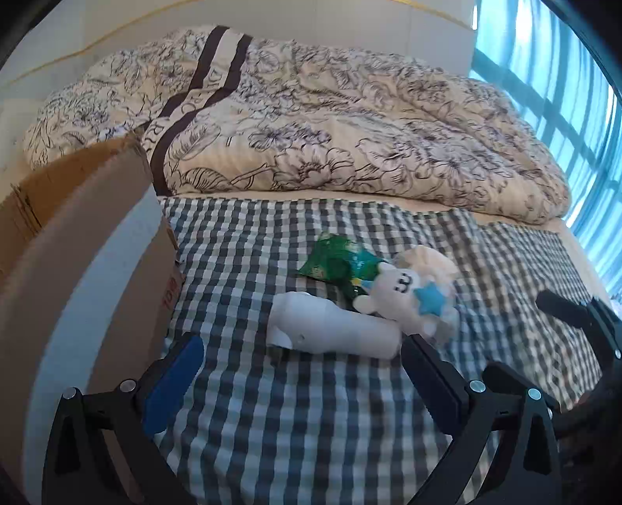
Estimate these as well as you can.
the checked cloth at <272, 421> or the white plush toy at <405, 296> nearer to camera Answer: The checked cloth.
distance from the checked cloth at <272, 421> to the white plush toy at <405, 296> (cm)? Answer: 12.9 centimeters.
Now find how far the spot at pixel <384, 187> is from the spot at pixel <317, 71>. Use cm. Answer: 42.3 centimeters.
